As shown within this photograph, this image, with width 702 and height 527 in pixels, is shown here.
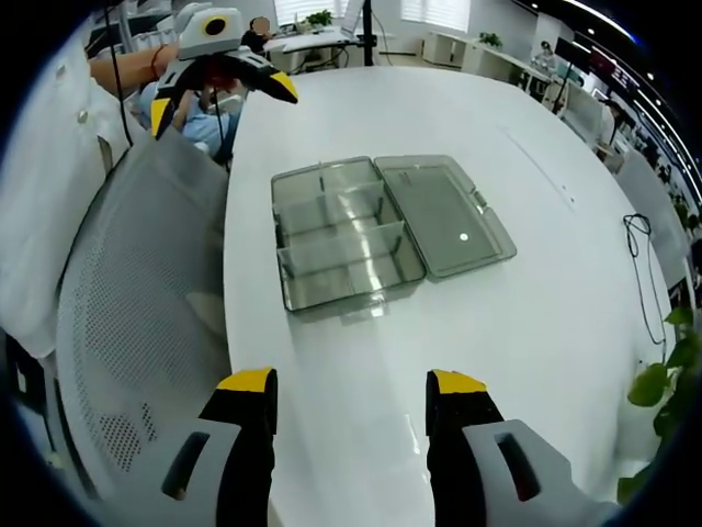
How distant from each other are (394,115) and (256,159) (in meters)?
0.28

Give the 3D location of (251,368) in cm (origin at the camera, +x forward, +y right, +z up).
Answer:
(19.1, -9.5, -9.5)

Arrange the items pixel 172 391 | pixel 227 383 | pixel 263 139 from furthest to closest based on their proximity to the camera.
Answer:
pixel 263 139 > pixel 172 391 > pixel 227 383

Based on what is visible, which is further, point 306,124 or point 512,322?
point 306,124

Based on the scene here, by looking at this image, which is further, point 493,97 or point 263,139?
point 493,97

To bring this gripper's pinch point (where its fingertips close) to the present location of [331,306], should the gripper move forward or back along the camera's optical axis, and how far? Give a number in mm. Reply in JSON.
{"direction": "forward", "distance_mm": 48}

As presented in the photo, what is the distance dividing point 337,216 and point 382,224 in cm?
5.2

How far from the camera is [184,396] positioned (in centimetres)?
14.4

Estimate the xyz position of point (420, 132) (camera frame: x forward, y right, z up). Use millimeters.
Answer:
(353, 124, 245)

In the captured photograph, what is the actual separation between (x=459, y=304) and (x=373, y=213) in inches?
5.46

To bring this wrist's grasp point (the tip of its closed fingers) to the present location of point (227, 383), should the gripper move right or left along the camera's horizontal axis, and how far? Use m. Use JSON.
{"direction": "left", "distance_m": 0.057}

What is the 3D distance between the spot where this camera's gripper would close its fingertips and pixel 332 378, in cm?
7.4

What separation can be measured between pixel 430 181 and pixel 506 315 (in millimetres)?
178

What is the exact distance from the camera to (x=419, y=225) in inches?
8.82

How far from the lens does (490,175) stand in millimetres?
302

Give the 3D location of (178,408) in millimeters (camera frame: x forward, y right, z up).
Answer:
(130, -150, -122)

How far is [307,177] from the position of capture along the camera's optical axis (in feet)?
0.82

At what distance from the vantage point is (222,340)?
0.713 feet

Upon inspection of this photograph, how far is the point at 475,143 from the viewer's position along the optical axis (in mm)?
344

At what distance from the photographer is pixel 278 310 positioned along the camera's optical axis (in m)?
0.22

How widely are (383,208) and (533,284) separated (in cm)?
20.7

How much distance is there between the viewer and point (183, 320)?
193 millimetres

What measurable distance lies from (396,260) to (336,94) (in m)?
0.47

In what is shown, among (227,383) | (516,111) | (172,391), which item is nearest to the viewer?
(227,383)

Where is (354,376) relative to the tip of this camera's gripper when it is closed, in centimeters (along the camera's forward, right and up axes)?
(6.3, -0.1, -3.3)

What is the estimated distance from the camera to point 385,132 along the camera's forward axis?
35.2 cm

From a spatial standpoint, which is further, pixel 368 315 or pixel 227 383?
pixel 368 315
